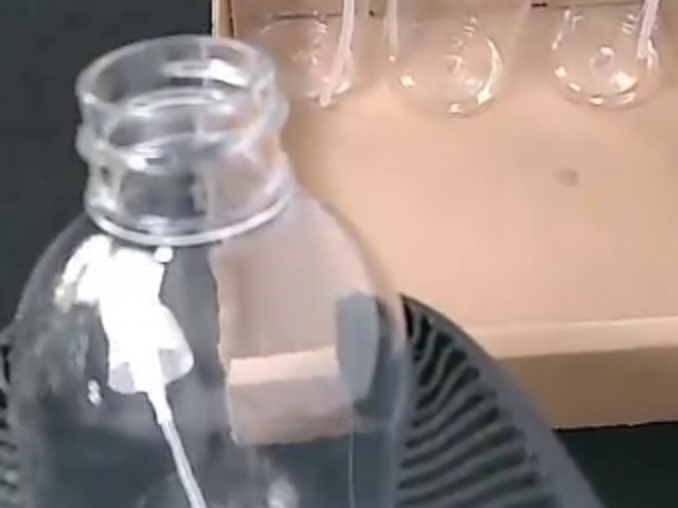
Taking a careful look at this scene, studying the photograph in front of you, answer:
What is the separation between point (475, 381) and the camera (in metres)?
0.106

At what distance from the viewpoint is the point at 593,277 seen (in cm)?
25.0

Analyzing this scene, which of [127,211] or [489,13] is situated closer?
[127,211]

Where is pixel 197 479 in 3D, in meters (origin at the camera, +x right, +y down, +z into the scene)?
(-0.014, 0.022, 0.093)

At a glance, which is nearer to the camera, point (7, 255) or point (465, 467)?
point (465, 467)

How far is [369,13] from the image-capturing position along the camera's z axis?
274 millimetres

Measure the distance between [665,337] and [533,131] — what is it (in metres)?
0.093

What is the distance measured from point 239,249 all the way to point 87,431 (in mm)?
24

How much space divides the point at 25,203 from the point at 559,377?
148mm

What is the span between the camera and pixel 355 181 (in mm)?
260

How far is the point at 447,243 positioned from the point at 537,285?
0.084 ft

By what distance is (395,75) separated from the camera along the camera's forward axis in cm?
27.3

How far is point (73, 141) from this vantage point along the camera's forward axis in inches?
10.15

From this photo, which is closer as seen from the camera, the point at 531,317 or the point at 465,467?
the point at 465,467

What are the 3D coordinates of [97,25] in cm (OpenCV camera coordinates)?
(-7.6, -7.2, 27.5)

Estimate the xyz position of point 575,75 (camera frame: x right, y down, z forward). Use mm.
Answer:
(69, -53, 270)

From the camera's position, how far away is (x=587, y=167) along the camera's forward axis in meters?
0.262

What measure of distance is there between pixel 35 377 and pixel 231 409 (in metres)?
0.022

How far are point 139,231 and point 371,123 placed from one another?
182 millimetres

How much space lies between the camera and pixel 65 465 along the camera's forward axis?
0.311ft

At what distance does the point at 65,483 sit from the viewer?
9.5cm
